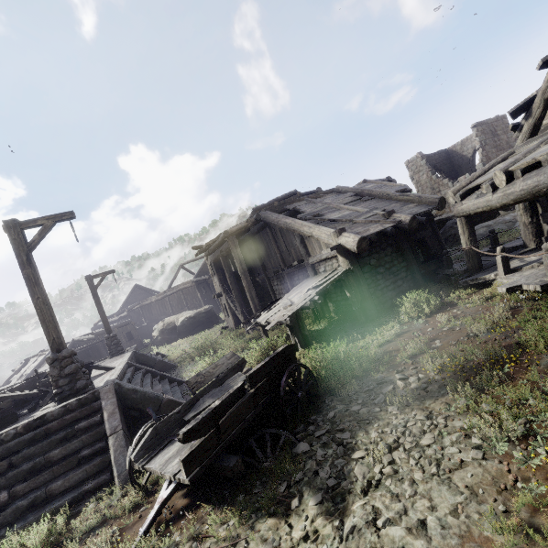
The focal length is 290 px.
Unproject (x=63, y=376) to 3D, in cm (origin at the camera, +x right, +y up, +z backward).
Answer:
(-510, -247, -715)

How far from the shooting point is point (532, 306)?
20.4 ft

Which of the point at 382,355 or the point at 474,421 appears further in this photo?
the point at 382,355

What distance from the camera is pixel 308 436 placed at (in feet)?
15.7

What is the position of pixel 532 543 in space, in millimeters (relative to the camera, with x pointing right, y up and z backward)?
(1984, -2065, -2316)

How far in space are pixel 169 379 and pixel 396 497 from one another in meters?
9.32

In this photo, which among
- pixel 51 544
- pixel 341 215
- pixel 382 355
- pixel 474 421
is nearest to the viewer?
pixel 474 421

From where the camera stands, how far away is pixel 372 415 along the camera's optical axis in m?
4.68

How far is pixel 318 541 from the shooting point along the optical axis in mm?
3004

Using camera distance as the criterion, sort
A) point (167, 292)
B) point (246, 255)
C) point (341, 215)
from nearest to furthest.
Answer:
point (341, 215), point (246, 255), point (167, 292)

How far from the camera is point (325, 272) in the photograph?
38.1ft

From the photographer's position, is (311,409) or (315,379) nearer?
(311,409)

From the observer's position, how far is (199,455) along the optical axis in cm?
405

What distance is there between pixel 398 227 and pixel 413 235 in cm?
119

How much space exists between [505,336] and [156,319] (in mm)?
38799

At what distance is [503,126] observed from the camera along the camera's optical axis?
2478cm

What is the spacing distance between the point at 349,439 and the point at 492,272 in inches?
272

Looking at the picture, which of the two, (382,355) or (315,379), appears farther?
(382,355)

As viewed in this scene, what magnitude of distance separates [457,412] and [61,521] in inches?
257

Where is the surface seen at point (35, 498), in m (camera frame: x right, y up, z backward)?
(-4.31, -4.04, -5.38)

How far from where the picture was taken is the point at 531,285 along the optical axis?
6.46 metres

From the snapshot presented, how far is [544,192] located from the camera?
602cm

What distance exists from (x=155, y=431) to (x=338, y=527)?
342 cm
